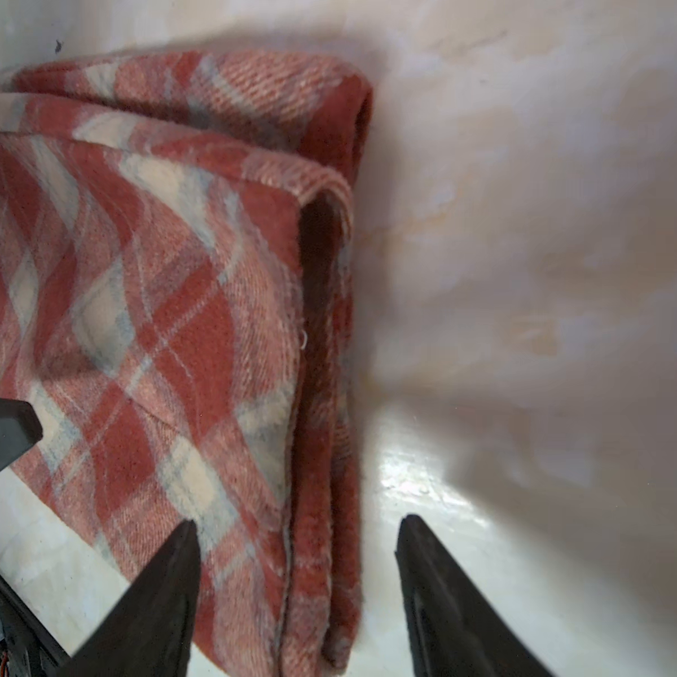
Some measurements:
> Tell me the sideways offset of the plaid skirt located at column 134, row 305 relative to the end effector. In inches, please.
2.5 inches left to line up with the plaid skirt located at column 134, row 305.
> How far away does the plaid skirt located at column 134, row 305 sit from the point where this was shot, in inches?
About 5.9 inches.
